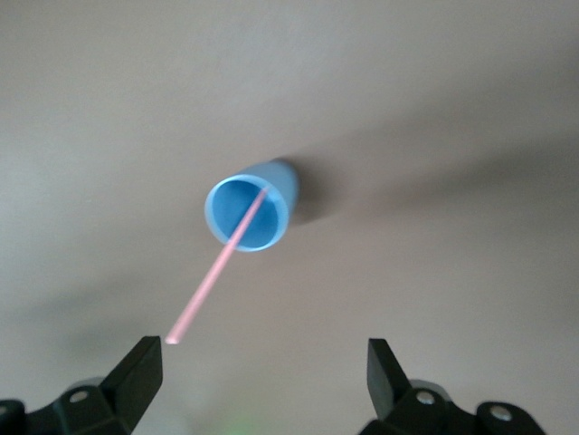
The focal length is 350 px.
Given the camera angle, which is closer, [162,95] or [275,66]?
[275,66]

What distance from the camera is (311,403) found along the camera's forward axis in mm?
564

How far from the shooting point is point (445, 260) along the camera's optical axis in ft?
1.376

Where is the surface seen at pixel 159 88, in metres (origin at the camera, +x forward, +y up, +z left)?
(0.418, 0.157, 0.159)

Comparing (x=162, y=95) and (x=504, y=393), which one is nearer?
(x=162, y=95)

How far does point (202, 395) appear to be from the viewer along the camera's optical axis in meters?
0.617

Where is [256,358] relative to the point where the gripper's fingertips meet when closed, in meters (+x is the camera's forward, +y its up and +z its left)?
(0.387, -0.160, 0.045)

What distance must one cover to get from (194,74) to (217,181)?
0.128 meters

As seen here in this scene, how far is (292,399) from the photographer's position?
1.868ft

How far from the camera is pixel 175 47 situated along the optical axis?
15.53 inches

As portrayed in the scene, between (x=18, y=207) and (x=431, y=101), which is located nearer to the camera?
(x=431, y=101)

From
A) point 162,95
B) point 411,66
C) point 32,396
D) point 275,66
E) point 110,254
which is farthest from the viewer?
point 32,396

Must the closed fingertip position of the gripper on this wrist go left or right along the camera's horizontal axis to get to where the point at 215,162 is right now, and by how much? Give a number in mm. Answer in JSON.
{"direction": "left", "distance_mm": 84}

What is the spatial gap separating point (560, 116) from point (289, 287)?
35.9 centimetres

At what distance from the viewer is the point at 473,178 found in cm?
37.6

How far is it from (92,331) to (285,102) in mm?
526

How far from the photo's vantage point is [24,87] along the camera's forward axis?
45.9cm

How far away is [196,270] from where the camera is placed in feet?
1.674

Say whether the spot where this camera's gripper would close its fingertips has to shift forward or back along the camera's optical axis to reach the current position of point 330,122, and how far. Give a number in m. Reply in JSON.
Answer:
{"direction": "forward", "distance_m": 0.225}

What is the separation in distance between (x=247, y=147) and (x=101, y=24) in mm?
220

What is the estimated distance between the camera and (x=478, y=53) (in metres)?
0.331

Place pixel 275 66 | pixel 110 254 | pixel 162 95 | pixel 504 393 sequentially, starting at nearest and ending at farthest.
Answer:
pixel 275 66
pixel 162 95
pixel 504 393
pixel 110 254

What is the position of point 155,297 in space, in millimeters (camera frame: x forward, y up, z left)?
(549, -124, 215)

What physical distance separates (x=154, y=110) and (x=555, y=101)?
0.433 m

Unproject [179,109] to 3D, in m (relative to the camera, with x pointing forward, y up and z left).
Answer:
(0.422, 0.133, 0.136)

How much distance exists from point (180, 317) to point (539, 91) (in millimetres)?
544

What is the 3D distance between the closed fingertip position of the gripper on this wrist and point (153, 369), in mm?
51
